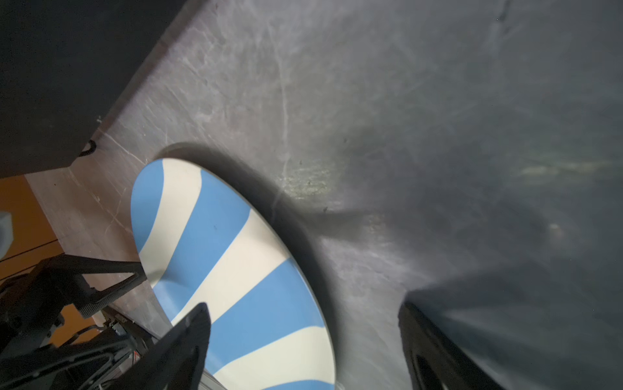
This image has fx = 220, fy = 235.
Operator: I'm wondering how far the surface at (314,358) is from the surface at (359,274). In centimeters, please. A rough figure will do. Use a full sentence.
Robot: The estimated distance from the surface at (314,358) to the surface at (359,274) is 6 cm.
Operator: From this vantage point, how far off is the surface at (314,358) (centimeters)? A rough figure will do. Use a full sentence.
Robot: From where the picture was taken, the surface at (314,358) is about 13 cm away.
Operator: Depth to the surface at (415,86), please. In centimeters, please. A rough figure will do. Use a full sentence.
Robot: Seen from the camera, the surface at (415,86) lies at a depth of 7 cm.
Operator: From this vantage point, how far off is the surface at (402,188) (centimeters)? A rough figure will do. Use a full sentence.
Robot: Seen from the camera, the surface at (402,188) lies at a depth of 8 cm.
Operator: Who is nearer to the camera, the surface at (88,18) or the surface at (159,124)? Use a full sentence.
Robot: When the surface at (88,18) and the surface at (159,124) are compared by distance to the camera, the closer is the surface at (88,18).
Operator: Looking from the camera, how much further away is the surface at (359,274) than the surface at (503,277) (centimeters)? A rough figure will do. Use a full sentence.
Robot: Depth-wise, the surface at (359,274) exceeds the surface at (503,277) by 3 cm.
